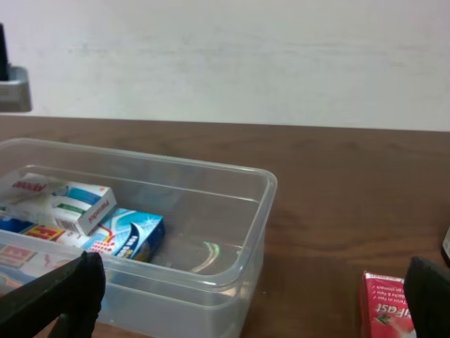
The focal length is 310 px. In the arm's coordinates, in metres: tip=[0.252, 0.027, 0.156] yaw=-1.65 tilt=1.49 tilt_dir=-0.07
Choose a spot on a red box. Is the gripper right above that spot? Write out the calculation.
Red box: at (386, 323)
Going straight down, the gripper lands: below the image
Offset right in the image: about 0.089 m
Offset up in the image: about 0.072 m
Image right, in the arm's axes = (cos(yaw), sin(yaw)) = (cos(-1.65), sin(-1.65)) = (-0.079, -0.997)
Image up, in the arm's axes = (-sin(yaw), cos(yaw)) = (0.997, -0.079)
Move = offset right * image right + offset up * image up = 0.089 * (-0.079, -0.997) + 0.072 * (0.997, -0.079) = (0.065, -0.094) m
Target = tip + move = (0.252, 0.027) + (0.065, -0.094) = (0.317, -0.067) m
Distance to move = sqrt(0.065^2 + (-0.094)^2) = 0.114 m
Lined up (within 0.02 m)? 0.114 >= 0.02, so no
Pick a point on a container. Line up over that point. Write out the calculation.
Container: at (178, 296)
Going straight down, the gripper lands: below the image
Offset right in the image: about -0.053 m
Offset up in the image: about 0.061 m
Image right, in the arm's axes = (cos(yaw), sin(yaw)) = (cos(-1.65), sin(-1.65)) = (-0.079, -0.997)
Image up, in the arm's axes = (-sin(yaw), cos(yaw)) = (0.997, -0.079)
Move = offset right * image right + offset up * image up = -0.053 * (-0.079, -0.997) + 0.061 * (0.997, -0.079) = (0.065, 0.048) m
Target = tip + move = (0.252, 0.027) + (0.065, 0.048) = (0.317, 0.075) m
Distance to move = sqrt(0.065^2 + 0.048^2) = 0.081 m
Lined up before moving (within 0.02 m)? 0.081 >= 0.02, so no
